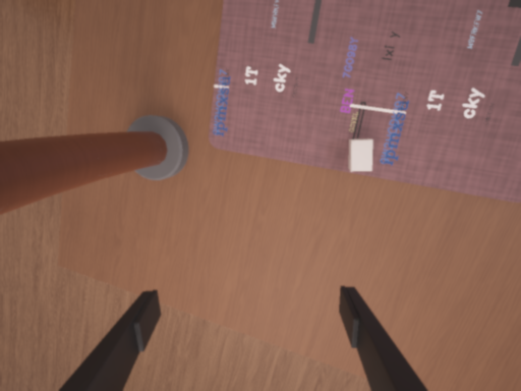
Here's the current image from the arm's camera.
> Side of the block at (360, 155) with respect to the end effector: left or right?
right
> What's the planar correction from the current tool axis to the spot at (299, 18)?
right 5.1 cm / up 18.9 cm
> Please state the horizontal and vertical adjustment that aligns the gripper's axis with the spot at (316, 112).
right 7.5 cm / up 8.1 cm
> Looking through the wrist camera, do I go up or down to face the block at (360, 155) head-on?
up
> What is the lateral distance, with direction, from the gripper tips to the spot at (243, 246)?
left 2.1 cm
